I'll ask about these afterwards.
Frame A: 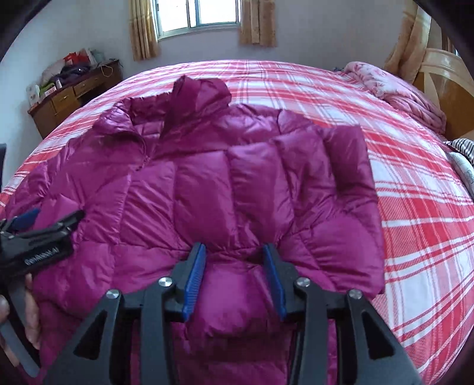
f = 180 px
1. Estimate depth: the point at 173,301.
6.5 cm
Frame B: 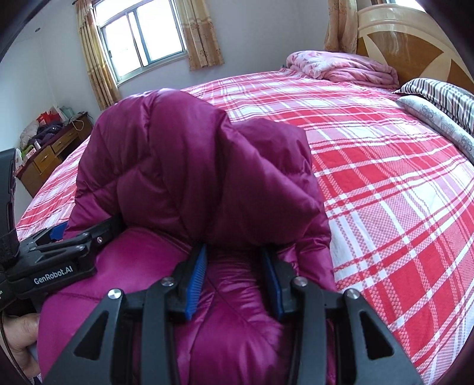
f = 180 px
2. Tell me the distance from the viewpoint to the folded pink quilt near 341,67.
52.0 cm
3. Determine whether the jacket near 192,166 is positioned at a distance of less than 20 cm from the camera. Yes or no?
Yes
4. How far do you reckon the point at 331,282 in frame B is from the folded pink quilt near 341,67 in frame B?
87.8 cm
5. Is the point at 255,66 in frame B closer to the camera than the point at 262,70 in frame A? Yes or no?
No
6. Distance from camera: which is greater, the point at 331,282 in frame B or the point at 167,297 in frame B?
The point at 331,282 in frame B
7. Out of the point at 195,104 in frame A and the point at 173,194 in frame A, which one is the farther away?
The point at 195,104 in frame A
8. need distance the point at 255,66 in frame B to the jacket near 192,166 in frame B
208.4 cm
